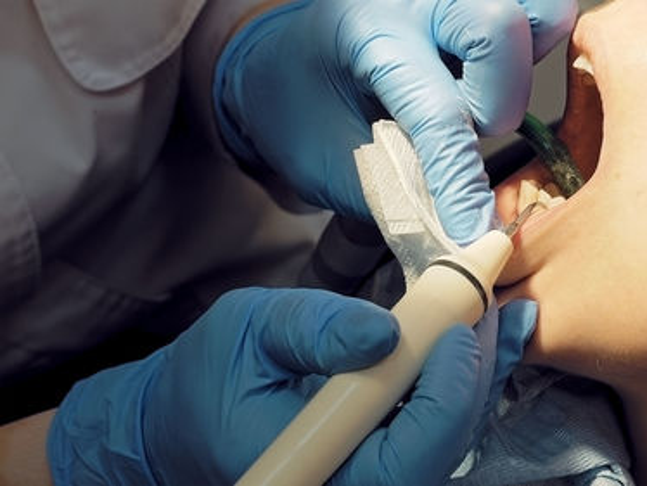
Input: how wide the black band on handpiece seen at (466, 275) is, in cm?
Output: ~2.2 centimeters.
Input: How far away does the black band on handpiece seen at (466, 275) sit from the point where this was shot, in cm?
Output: ~44.5 centimeters.
